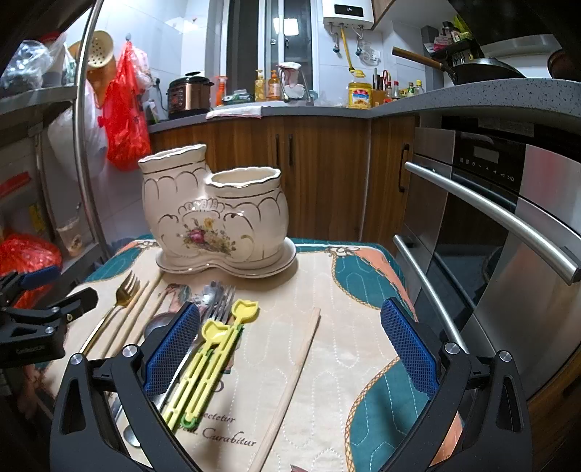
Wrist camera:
camera-to-cream ceramic two-pot holder seen at (214, 210) minus camera-to-lone chopstick seen at (290, 385)?
1) 53.3 centimeters 2) 27.1 centimeters 3) 13.8 centimeters 4) 7.0 centimeters
4)
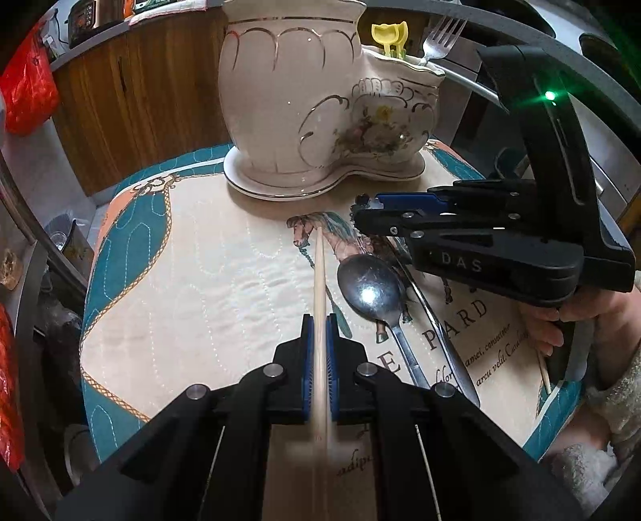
camera-to-chopstick seen at (319, 276) minus camera-to-ceramic holder seen at (320, 116)?
1) 4.3 centimeters 2) 2.8 centimeters 3) 6.6 centimeters
2)
